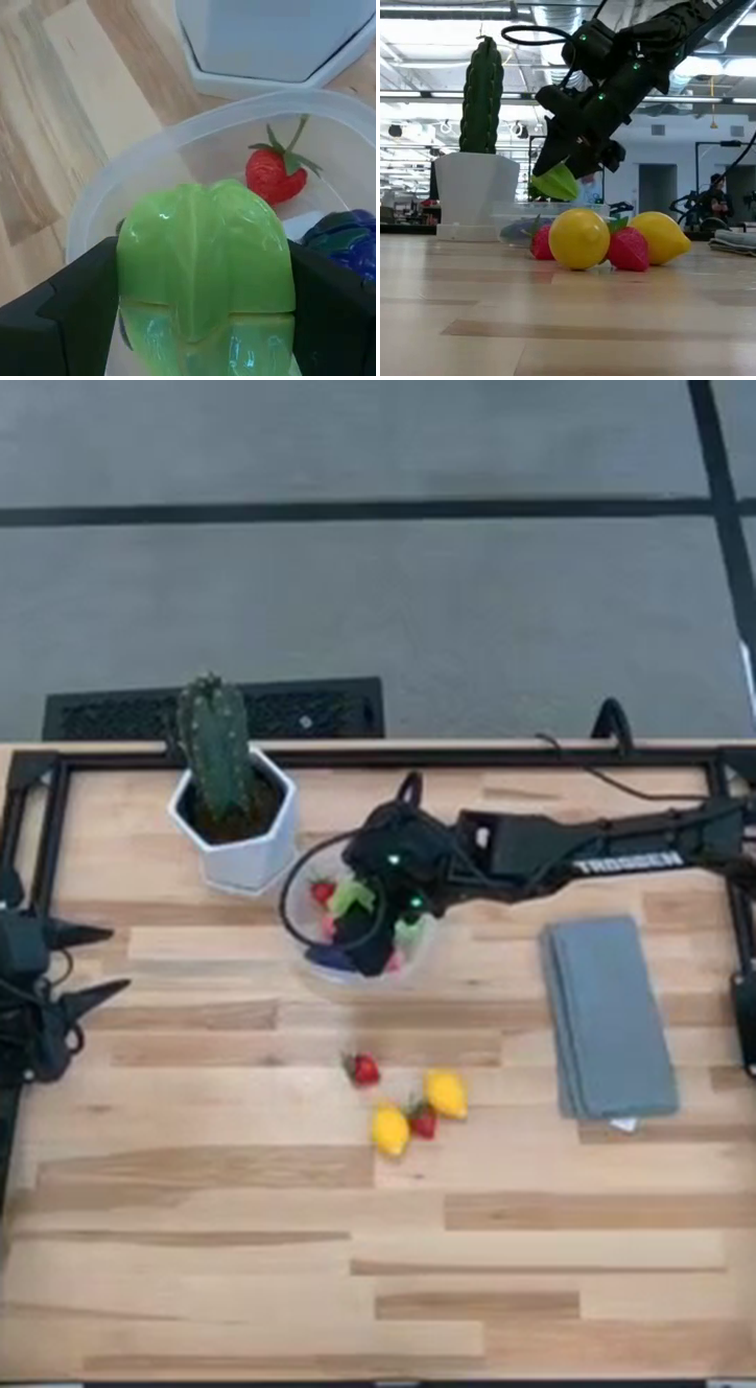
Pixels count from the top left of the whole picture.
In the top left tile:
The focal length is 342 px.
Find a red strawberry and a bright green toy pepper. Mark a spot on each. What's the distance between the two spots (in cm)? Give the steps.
Red strawberry: pixel (278, 171), depth ≈ 17.1 cm
Bright green toy pepper: pixel (204, 272), depth ≈ 7.9 cm
Offset in the image plane ≈ 5.7 cm
Depth offset = 17.1 - 7.9 = 9.2 cm
Distance = sqrt(offset in the image plane^2 + depth offset^2) = sqrt(5.7^2 + 9.2^2) = 10.8 cm
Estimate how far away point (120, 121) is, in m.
0.246
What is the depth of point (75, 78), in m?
0.271
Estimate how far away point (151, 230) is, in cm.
8.6
